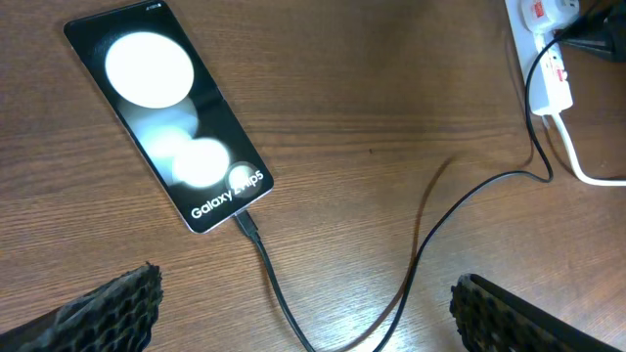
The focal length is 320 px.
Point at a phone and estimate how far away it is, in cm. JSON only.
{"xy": [131, 44], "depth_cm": 22.0}
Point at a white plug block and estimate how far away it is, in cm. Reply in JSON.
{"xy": [551, 93], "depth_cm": 40.4}
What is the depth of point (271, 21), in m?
0.278
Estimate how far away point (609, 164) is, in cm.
49.0
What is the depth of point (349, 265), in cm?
27.3
